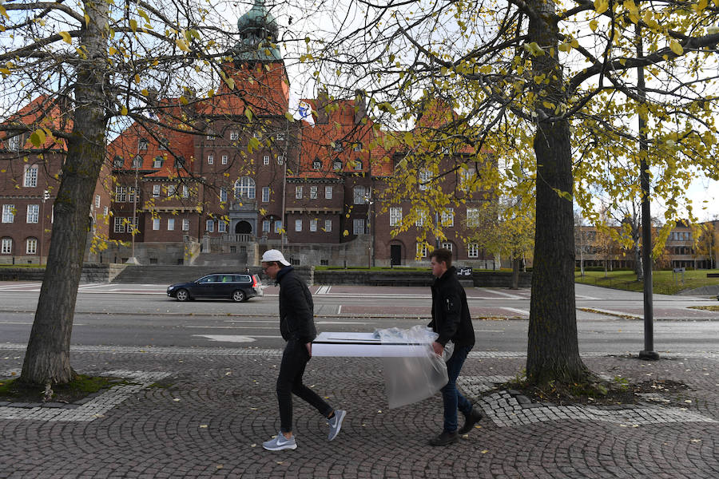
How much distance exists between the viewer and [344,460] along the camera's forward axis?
13.8ft

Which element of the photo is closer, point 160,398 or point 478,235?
point 160,398

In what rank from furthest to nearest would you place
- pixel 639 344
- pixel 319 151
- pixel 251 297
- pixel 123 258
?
pixel 123 258, pixel 251 297, pixel 639 344, pixel 319 151

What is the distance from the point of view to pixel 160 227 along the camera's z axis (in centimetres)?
5944

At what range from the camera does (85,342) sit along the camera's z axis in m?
10.6

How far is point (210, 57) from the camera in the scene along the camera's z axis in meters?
5.46

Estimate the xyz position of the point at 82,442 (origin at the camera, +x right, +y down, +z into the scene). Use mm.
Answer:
(-2735, 2009, 4508)

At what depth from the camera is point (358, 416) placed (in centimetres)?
548

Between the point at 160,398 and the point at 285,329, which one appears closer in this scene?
the point at 285,329

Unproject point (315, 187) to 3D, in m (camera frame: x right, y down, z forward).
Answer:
(-5.61, -6.74, 58.81)

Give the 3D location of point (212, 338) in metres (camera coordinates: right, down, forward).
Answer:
(-3.73, 2.53, 11.61)

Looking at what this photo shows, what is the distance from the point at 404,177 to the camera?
27.3ft

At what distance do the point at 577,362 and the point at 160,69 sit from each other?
6750 millimetres

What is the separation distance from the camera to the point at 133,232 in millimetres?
10844

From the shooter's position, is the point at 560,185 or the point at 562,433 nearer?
the point at 562,433

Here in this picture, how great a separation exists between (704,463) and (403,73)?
4.86m

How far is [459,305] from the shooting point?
4570 millimetres

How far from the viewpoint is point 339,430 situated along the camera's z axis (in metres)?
4.87

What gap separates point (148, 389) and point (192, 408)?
1211mm

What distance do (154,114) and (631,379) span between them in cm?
832

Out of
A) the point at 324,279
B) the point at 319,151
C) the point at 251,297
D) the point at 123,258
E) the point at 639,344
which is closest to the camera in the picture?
the point at 319,151

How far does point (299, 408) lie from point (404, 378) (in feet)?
5.82

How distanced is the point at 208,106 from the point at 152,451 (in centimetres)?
497
